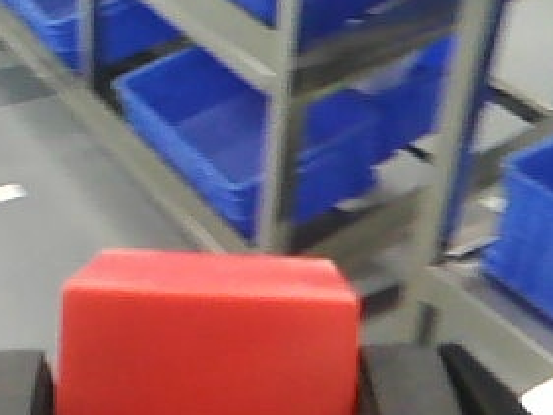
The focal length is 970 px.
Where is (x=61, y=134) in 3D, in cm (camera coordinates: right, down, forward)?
(-46.9, -15.9, 210.6)

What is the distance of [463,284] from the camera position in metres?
1.238

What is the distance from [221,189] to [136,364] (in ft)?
4.723

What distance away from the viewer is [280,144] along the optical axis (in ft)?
4.548

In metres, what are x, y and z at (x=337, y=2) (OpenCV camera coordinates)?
(0.087, -0.291, 1.380)

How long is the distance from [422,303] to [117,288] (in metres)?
1.207

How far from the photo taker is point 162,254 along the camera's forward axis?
4.66 inches

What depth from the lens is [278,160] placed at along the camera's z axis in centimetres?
140.2

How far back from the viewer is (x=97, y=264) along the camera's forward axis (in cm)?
11.2

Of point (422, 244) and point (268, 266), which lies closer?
point (268, 266)

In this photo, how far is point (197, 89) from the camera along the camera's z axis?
185.0cm

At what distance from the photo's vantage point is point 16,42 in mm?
2145

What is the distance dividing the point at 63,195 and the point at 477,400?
1876mm

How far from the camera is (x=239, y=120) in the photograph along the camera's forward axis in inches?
73.91

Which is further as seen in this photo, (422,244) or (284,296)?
(422,244)

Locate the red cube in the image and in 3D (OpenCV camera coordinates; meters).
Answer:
(209, 412), at (-0.007, 0.023, 0.110)

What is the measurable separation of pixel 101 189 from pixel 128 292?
1877mm
